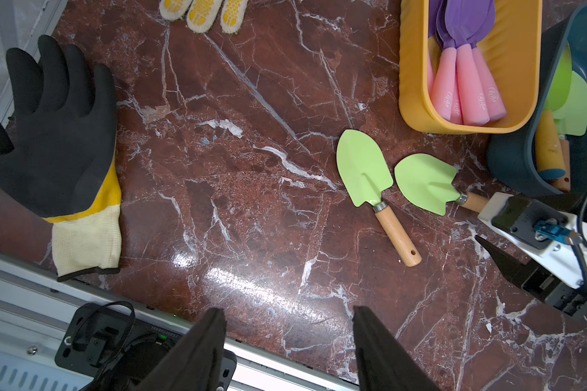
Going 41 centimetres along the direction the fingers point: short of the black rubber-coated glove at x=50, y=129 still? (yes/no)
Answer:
no
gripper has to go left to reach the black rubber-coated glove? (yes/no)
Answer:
yes
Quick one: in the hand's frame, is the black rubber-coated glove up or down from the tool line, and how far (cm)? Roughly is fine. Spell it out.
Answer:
up: four centimetres
